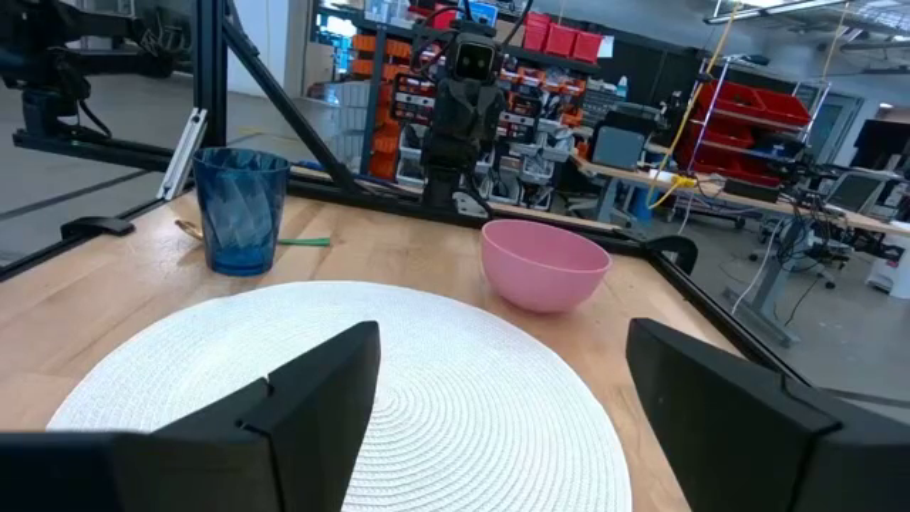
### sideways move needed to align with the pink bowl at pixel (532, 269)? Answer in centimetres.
6.5 centimeters right

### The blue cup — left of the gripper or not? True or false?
true

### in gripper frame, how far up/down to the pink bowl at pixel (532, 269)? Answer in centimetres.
11.7 centimeters down

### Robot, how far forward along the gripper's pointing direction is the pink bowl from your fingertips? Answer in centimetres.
33.4 centimeters

